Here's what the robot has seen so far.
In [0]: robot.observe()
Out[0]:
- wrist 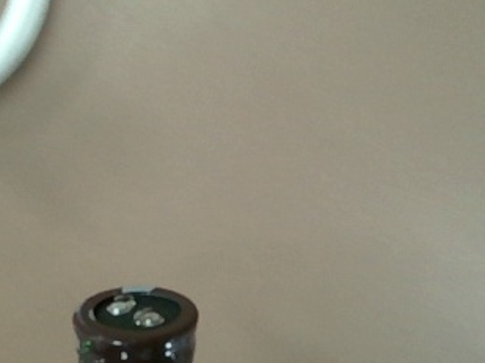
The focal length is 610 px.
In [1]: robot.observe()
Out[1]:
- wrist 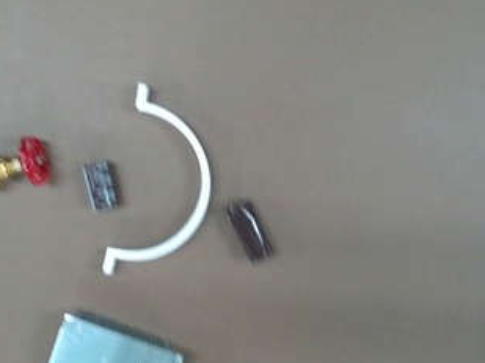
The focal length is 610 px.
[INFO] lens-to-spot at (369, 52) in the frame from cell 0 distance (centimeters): 31.3
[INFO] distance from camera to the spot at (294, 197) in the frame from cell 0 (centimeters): 32.1
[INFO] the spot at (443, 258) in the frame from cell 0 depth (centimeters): 32.2
